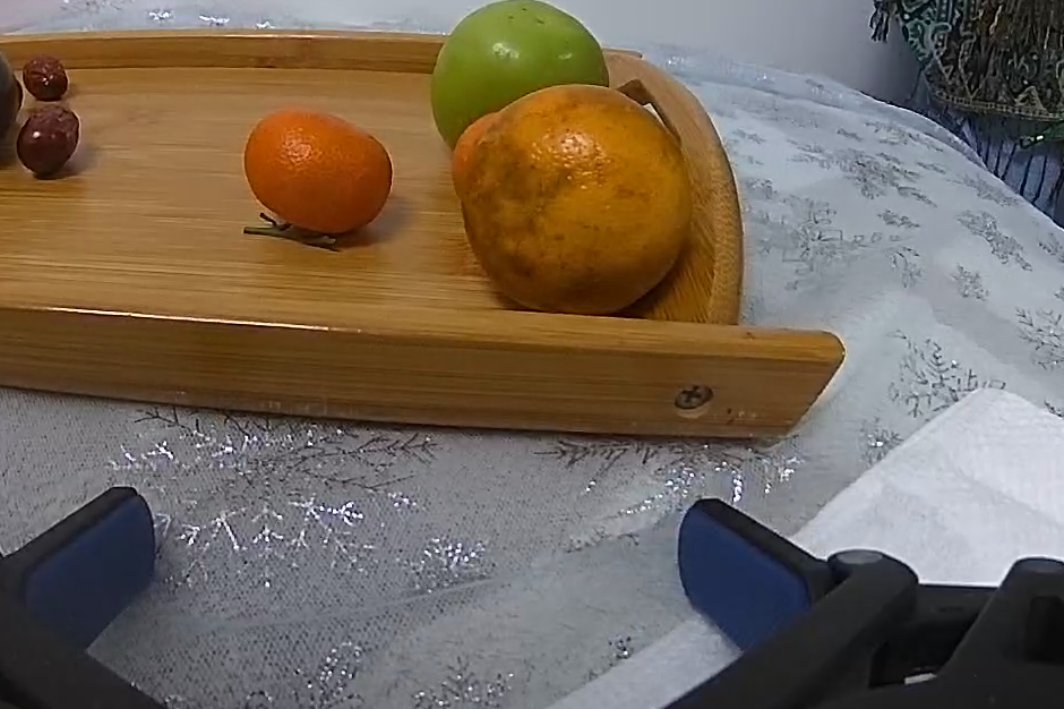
If the box drawn around the green apple near <514, 49> is expanded until it covers the orange near <318, 171> too, which vertical edge of the box stays where it was, the left or right one?

right

A tray lid slides in from the camera's right side. Which is hidden last: the orange near <318, 171> or the green apple near <514, 49>?

the orange

